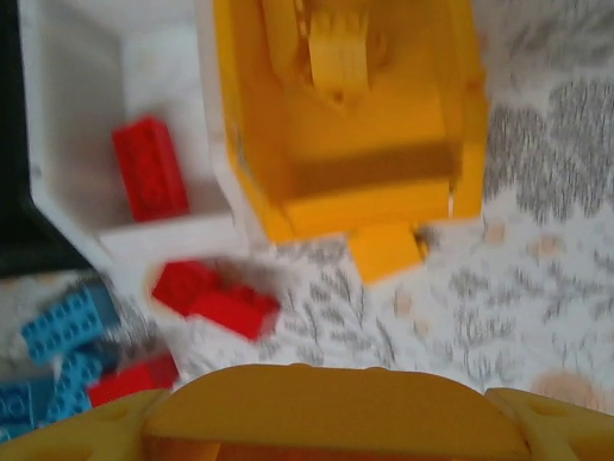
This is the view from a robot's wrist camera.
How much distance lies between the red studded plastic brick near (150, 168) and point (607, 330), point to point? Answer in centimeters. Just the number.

29.5

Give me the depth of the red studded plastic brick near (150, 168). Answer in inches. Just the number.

12.2

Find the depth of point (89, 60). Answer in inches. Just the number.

12.2

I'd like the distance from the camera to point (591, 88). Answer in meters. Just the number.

0.262

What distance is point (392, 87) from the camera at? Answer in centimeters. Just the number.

29.0

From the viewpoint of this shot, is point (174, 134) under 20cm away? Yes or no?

No

